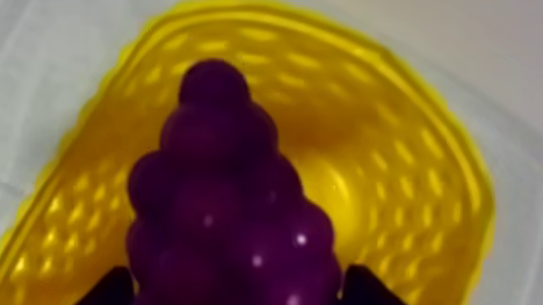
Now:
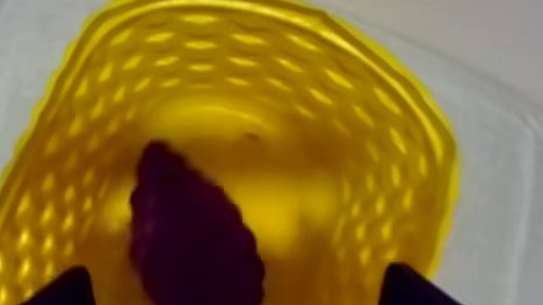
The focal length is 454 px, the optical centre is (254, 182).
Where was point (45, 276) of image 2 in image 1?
[64, 273]
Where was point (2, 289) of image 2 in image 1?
[21, 286]
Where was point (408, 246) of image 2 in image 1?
[435, 290]
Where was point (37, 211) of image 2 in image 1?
[67, 210]
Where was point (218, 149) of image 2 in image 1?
hidden
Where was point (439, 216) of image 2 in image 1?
[468, 265]
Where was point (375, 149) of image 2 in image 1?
[409, 186]
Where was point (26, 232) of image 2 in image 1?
[53, 231]
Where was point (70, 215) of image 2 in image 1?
[96, 214]
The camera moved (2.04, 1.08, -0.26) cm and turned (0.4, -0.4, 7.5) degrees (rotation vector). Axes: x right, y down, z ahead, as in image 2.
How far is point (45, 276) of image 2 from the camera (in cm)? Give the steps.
In image 1: (64, 273)
Lens distortion: too large to triangulate
Depth ≈ 20.4 cm
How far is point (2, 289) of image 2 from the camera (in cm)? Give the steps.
In image 1: (21, 286)
Lens distortion: too large to triangulate
Depth ≈ 17.0 cm
